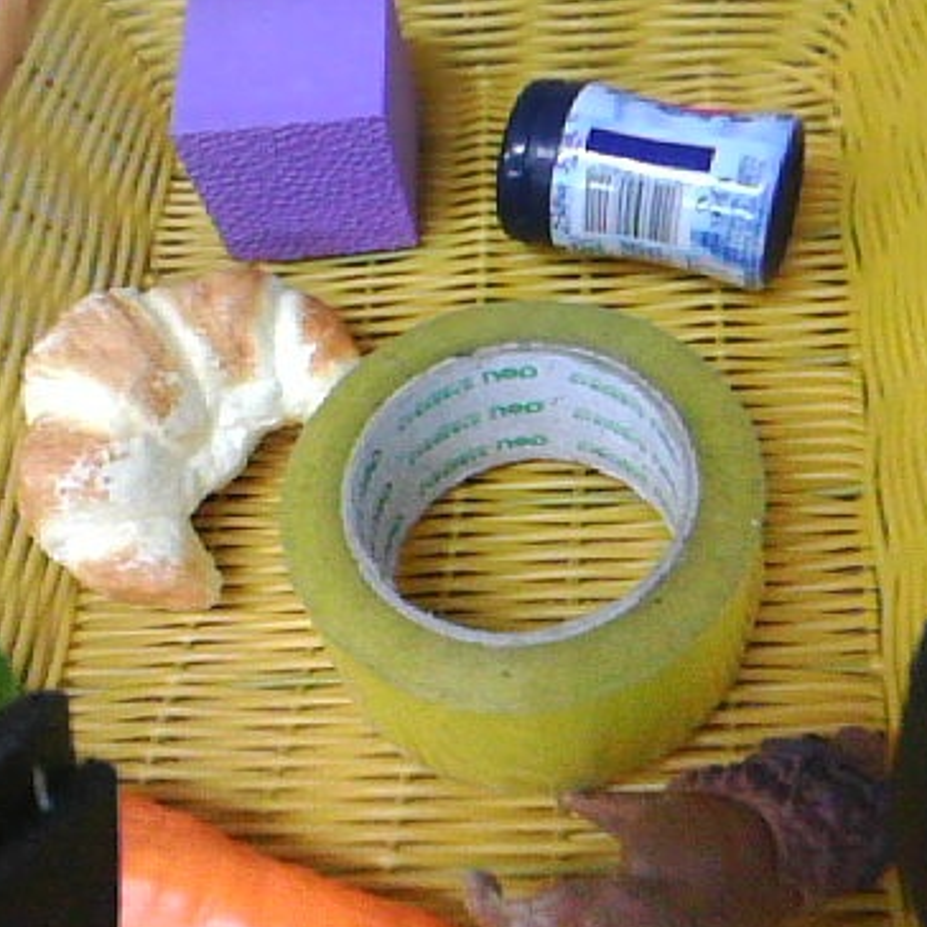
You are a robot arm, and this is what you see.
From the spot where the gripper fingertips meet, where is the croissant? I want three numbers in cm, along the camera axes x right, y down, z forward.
(-8.3, -2.3, 20.7)

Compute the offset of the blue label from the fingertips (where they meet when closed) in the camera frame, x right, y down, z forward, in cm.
(4.7, -9.7, 21.5)

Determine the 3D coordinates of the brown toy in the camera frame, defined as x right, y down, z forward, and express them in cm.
(4.6, 8.9, 24.2)

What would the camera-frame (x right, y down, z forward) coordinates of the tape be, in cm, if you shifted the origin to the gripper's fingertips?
(1.3, -0.4, 22.3)

